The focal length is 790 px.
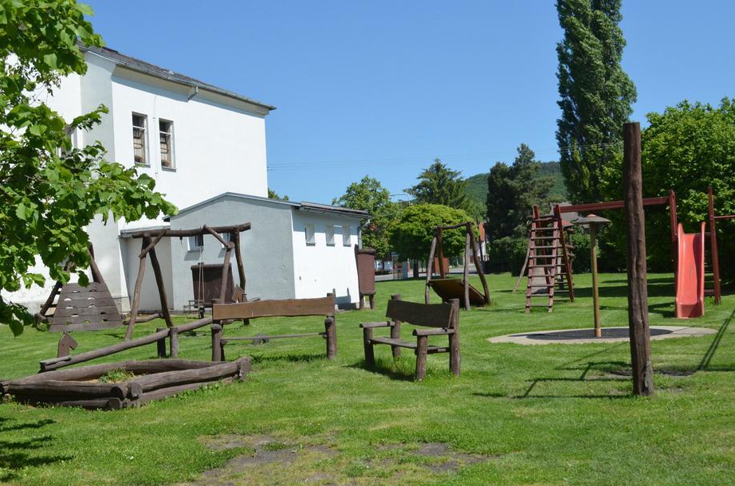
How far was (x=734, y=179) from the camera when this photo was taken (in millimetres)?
24823

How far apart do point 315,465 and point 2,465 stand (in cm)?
273

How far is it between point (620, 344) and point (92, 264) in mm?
14736

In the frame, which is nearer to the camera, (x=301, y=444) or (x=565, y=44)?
(x=301, y=444)

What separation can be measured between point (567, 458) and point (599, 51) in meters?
50.5

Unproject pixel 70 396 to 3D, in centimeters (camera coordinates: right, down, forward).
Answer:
(-353, 183, 943)

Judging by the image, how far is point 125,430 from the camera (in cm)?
803

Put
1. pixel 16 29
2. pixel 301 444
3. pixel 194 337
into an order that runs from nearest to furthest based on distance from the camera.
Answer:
pixel 16 29
pixel 301 444
pixel 194 337

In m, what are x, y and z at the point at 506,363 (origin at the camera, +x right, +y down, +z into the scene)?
(1.99, 1.73, 11.31)

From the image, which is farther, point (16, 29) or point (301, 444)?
point (301, 444)

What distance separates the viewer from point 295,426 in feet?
25.9

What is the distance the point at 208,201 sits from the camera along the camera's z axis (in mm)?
27611

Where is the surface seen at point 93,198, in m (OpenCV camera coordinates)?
(-2.02, -0.33, 5.86)

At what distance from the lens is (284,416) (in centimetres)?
840

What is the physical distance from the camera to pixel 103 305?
72.9ft

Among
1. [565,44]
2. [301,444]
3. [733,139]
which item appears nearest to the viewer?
[301,444]

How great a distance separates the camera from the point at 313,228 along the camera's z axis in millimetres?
27621

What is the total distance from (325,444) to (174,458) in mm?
1320

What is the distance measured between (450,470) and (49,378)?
6.30m

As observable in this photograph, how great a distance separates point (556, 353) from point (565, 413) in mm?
4306

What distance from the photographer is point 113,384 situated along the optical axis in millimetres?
9088

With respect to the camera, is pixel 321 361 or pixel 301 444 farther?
pixel 321 361

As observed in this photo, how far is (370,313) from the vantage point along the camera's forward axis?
2423cm
